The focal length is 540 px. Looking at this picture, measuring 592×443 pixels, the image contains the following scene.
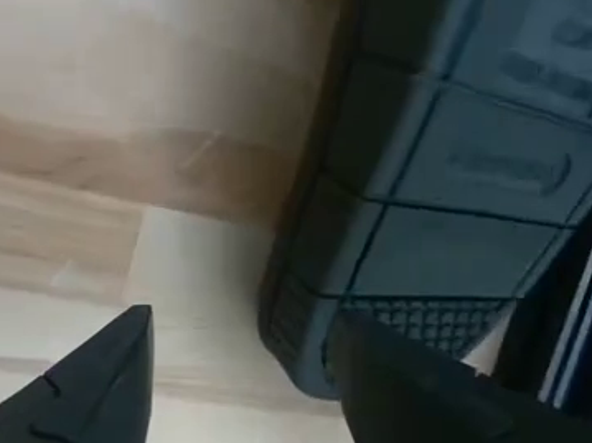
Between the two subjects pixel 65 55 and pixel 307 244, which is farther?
pixel 307 244

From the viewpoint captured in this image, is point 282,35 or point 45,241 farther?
point 282,35

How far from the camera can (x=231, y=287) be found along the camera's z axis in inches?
5.77

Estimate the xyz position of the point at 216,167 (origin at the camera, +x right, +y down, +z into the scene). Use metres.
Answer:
(-0.020, -0.014, 0.136)

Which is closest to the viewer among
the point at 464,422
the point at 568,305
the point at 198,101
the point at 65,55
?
the point at 464,422

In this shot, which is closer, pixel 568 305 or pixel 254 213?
pixel 254 213

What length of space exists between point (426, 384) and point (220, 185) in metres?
0.078

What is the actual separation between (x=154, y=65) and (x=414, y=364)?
0.085 m

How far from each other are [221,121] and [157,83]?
19 mm

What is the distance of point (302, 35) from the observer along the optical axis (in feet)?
0.469

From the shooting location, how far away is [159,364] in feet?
0.453

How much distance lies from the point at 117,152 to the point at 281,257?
0.054 metres

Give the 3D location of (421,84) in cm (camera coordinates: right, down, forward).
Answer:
(2.6, -2.9, 12.3)

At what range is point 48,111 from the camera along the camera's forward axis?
0.110 meters

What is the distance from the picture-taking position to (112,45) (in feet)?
0.378

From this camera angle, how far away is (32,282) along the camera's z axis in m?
0.115

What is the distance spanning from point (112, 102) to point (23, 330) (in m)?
0.057

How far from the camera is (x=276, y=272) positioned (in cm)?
15.1

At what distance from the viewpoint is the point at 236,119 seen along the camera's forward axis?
0.450 feet

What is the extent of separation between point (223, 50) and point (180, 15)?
1.3 cm

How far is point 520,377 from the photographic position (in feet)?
0.780

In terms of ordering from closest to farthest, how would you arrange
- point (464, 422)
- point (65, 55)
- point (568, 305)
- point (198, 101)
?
1. point (464, 422)
2. point (65, 55)
3. point (198, 101)
4. point (568, 305)

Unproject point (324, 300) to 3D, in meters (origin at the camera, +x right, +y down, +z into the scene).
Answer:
(0.007, 0.020, 0.141)
